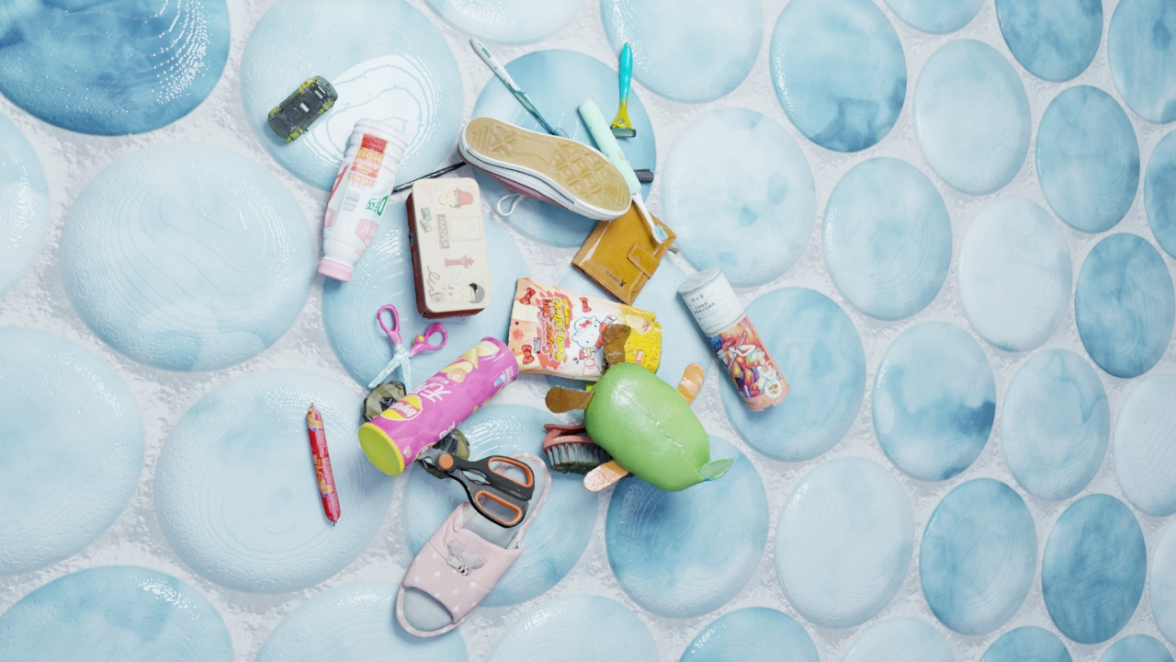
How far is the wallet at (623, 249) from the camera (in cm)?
119.0
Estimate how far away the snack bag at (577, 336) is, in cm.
114.4
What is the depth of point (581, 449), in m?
1.121
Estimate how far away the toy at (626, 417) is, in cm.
110.5
